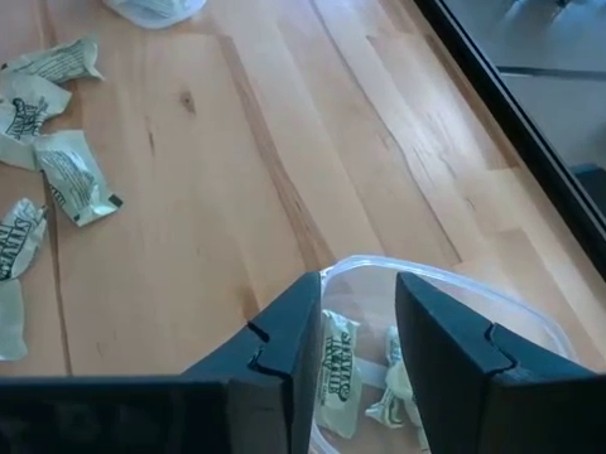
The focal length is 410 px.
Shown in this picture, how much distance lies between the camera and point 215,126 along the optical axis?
0.267m

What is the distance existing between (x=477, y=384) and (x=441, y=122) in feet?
1.044

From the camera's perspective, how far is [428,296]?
0.088 metres

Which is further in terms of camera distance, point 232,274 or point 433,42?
point 433,42

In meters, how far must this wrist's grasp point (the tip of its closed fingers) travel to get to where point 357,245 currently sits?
0.147

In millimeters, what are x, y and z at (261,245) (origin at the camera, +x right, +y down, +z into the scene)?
(-23, 10, 234)

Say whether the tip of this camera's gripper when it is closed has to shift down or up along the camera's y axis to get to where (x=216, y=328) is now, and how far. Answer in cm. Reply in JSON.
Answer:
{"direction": "down", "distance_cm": 3.2}

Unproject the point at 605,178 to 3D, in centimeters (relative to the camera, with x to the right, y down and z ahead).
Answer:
(150.7, -24.2, 193.9)

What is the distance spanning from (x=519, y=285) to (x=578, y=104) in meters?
2.556

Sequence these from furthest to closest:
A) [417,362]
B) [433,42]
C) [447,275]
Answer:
[433,42] → [447,275] → [417,362]

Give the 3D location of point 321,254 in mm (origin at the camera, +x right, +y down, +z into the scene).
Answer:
(11, 16, 243)

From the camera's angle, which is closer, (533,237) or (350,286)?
(350,286)

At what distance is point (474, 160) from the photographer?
33.2 centimetres

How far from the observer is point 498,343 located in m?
0.066

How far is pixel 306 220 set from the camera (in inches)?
9.92

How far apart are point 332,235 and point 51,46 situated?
210mm

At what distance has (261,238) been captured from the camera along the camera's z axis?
0.236 meters

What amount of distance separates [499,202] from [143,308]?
26.4 cm

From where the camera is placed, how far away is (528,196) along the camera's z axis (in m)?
0.330

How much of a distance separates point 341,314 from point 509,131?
0.255 metres

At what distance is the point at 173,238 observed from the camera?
0.723ft

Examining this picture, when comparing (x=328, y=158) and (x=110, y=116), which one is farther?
(x=328, y=158)

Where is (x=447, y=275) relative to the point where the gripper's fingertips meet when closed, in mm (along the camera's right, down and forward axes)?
(56, 7, 96)

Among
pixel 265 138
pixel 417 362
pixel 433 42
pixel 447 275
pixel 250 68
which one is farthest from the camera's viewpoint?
pixel 433 42

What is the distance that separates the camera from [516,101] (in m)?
0.367

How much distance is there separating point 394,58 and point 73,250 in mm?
307

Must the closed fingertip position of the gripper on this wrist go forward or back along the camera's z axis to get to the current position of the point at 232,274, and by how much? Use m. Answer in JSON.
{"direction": "forward", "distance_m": 0.112}
